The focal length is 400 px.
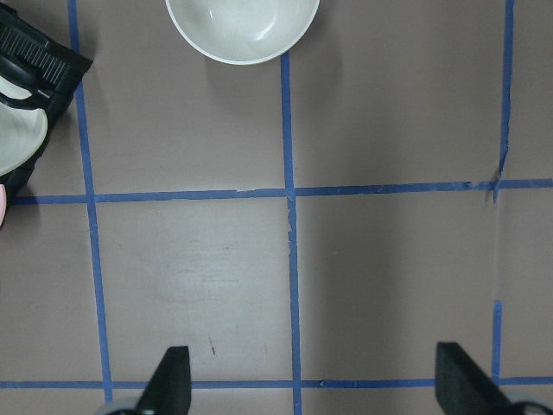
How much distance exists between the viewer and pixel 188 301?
492mm

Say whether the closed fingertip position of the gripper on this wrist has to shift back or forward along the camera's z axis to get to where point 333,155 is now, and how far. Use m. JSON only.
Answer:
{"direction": "forward", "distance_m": 0.301}

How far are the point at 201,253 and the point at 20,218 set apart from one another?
0.744 ft

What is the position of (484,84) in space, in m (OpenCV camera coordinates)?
(0.227, -0.138, 0.443)

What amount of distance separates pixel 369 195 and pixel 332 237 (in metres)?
0.065

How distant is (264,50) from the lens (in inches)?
16.64

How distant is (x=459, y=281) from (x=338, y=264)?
143 mm

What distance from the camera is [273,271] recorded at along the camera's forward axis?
19.00 inches

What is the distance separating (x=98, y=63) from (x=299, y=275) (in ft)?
1.112

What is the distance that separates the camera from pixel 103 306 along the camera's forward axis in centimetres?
49.8

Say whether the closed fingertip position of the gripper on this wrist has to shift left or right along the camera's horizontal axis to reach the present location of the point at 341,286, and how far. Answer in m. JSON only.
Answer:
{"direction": "right", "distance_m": 0.063}

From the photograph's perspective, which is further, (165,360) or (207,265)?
(207,265)

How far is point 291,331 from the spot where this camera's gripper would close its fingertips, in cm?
34.4

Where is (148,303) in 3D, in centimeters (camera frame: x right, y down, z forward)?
(-16.1, 11.6, 49.5)

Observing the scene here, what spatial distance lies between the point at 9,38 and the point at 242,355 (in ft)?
1.492

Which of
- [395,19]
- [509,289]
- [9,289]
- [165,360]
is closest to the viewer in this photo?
[165,360]

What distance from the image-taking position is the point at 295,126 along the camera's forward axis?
45.9cm

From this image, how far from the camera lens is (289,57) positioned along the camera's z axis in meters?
0.449

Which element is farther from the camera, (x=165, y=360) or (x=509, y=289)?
(x=509, y=289)

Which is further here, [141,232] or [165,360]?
[141,232]

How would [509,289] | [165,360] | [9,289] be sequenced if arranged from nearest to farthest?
[165,360] < [509,289] < [9,289]

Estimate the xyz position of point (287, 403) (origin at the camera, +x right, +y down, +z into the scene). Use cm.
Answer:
(1.1, 24.4, 50.4)

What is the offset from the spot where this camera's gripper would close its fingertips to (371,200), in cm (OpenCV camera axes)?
(9.6, -6.8, 30.5)

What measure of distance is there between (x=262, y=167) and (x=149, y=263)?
0.595ft

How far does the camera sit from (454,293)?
47.5cm

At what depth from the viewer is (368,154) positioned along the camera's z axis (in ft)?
1.505

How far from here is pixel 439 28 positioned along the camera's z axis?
17.22 inches
